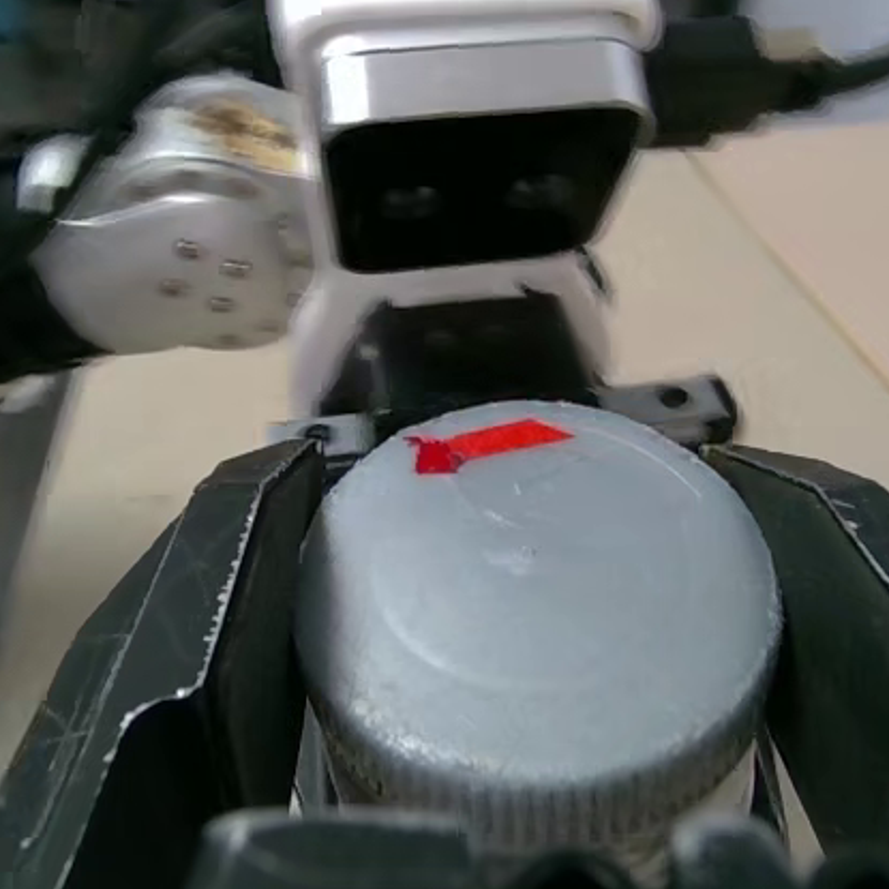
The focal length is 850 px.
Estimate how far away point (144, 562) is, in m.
0.069
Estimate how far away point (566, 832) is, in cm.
6.7
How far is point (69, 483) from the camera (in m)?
0.345
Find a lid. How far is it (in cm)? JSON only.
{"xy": [534, 596], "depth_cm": 7.9}
